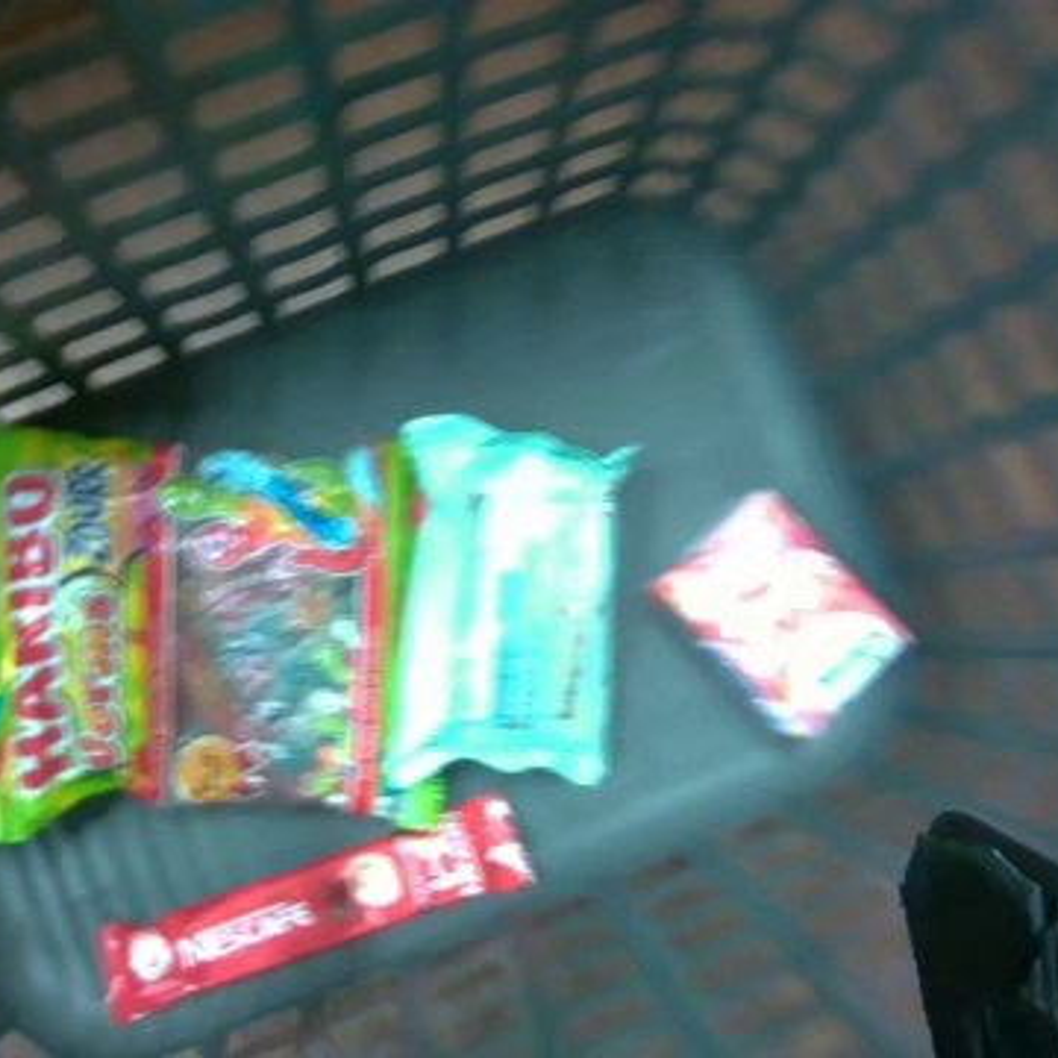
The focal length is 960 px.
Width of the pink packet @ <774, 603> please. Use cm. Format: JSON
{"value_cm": 7.3}

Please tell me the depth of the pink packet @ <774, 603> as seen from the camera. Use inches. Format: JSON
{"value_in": 13.1}

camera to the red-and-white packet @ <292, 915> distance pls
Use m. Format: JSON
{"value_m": 0.338}

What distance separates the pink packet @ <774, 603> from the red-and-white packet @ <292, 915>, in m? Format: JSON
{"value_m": 0.203}

